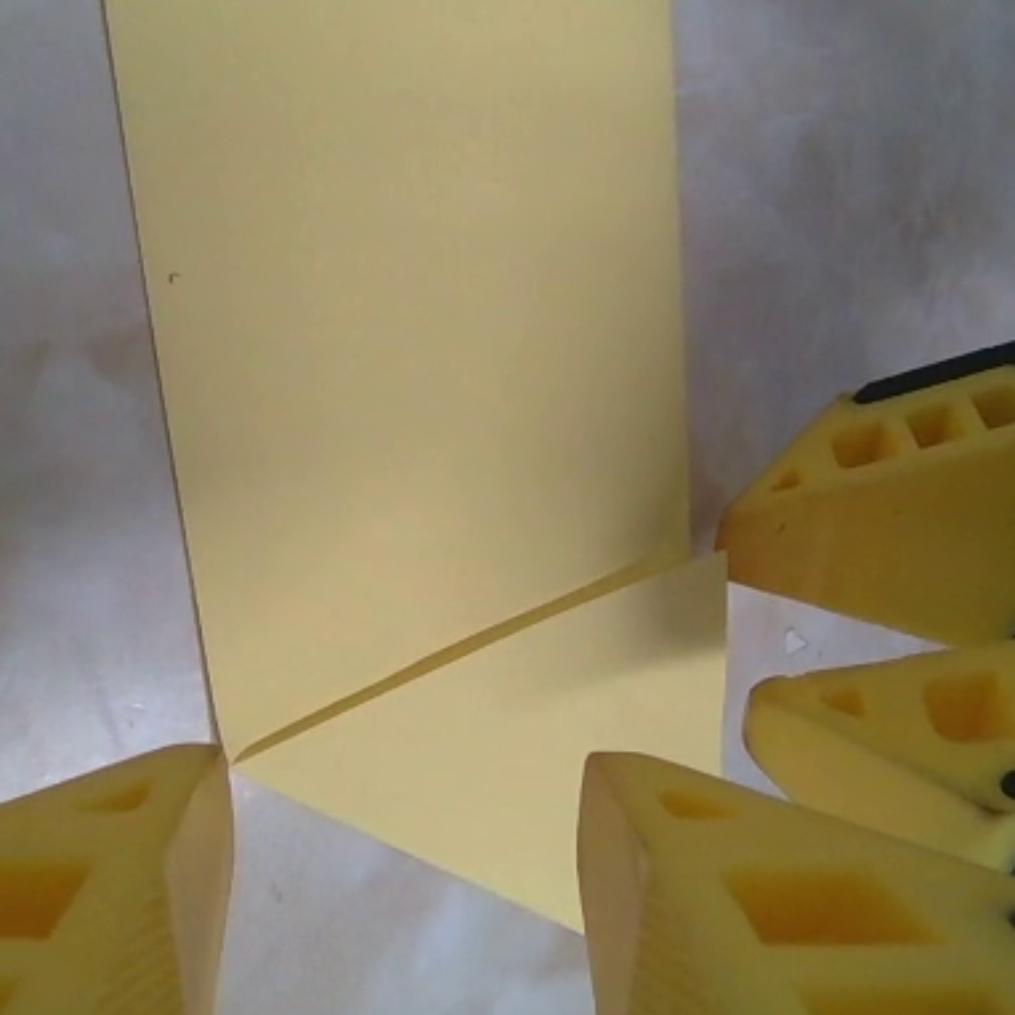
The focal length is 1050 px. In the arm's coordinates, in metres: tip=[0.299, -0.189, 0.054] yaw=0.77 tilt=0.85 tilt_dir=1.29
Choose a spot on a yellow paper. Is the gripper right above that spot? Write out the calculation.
Yellow paper: at (399, 139)
Going straight down, the gripper lands at: (164, 693)
Error right in the image: about 0.035 m
Error up in the image: about 0.069 m
Image right, in the arm's axes = (cos(yaw), sin(yaw)) = (cos(0.77), sin(0.77)) = (0.718, 0.696)
Image up, in the arm's axes = (-sin(yaw), cos(yaw)) = (-0.696, 0.718)
Move = error right * image right + error up * image up = 0.035 * (0.718, 0.696) + 0.069 * (-0.696, 0.718) = (-0.023, 0.074) m
New position = tip + move = (0.299, -0.189) + (-0.023, 0.074) = (0.276, -0.115) m
Distance to move = sqrt((-0.023)^2 + 0.074^2) = 0.077 m
Lined up (within 0.02 m)? 0.077 >= 0.02, so no
